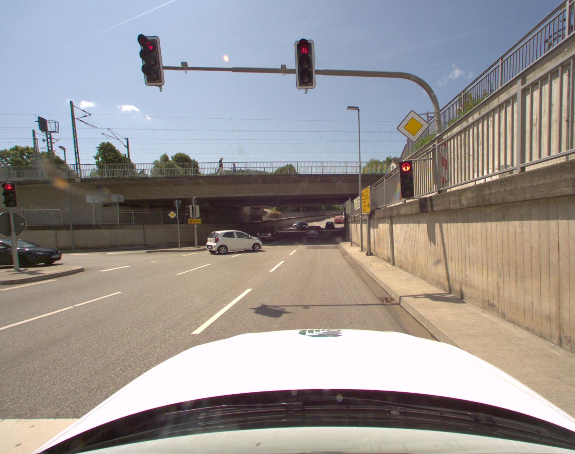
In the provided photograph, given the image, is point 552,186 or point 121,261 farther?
point 121,261

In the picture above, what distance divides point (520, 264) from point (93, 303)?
26.3ft

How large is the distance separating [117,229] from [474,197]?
27889mm

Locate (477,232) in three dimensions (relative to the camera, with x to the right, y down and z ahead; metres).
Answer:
(3.16, 0.09, 4.02)

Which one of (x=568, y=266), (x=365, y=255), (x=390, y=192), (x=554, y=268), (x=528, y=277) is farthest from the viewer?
(x=365, y=255)

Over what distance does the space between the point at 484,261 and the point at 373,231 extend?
29.4 feet

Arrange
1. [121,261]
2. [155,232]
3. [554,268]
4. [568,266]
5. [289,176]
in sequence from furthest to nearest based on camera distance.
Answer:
1. [155,232]
2. [289,176]
3. [121,261]
4. [554,268]
5. [568,266]

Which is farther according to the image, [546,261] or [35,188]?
[35,188]

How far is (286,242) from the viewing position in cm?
2649

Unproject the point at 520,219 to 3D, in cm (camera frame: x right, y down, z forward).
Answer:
(303, -10, 307)

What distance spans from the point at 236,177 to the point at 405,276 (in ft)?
66.7

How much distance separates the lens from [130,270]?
1156 centimetres

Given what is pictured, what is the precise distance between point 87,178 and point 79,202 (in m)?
3.69

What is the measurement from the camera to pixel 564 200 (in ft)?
8.08

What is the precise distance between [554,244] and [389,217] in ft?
21.8

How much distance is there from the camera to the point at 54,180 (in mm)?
24643

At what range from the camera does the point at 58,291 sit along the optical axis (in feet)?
25.3

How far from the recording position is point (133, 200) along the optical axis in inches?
1080

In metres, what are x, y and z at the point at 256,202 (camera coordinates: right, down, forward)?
(-4.17, -3.37, 38.22)

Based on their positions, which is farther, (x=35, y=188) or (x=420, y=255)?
(x=35, y=188)

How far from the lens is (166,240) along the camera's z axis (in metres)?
27.7

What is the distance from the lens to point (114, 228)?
25104mm

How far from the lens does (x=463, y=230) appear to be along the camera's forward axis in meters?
4.47
